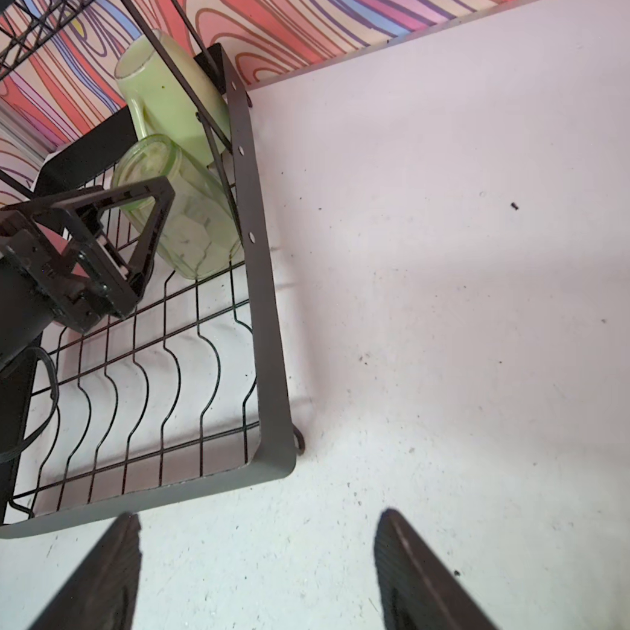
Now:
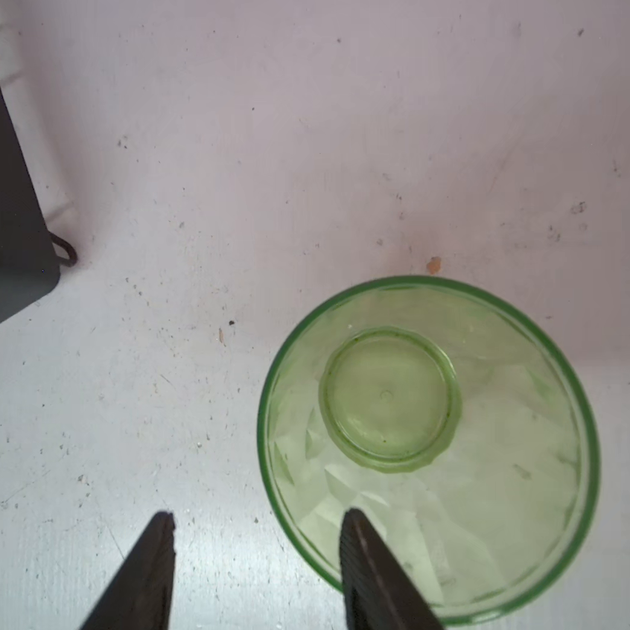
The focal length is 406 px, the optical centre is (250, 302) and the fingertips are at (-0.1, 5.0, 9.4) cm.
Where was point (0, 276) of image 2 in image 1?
[262, 466]
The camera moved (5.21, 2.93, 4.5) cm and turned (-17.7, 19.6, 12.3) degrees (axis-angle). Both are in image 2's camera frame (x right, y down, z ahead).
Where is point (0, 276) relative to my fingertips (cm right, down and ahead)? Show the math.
Match in image 1: (262, 466)
Lens distortion: small
Without the rotation = (262, 466) rotated by (17.7, -19.6, -12.3) degrees = (144, 344)
Shift in x = 144 - 0 = 144 px
Pixels from centre = 144 - 250 = -106 px
Depth = (focal length × move right - pixels from centre × move ahead) / shift = (406 × 5.21 - (-106) × 4.5) / 144 = (2115.26 - (-477)) / 144 = 2592.26 / 144 = 18.0 cm
Right of the camera = (x - centre x) × depth / focal length = (0 - 250) × 18.0 / 406 = -11.1 cm
Down from the camera = (y - centre y) × depth / focal length = (276 - 302) × 18.0 / 406 = -1.2 cm
From the fingertips = (right, down, depth) - fingertips = (-11.1, -1.2, 18.0) - (-0.1, 5.0, 9.4) = (-11.0, -6.2, 8.6) cm
Would the fingertips close on that exact spot? no
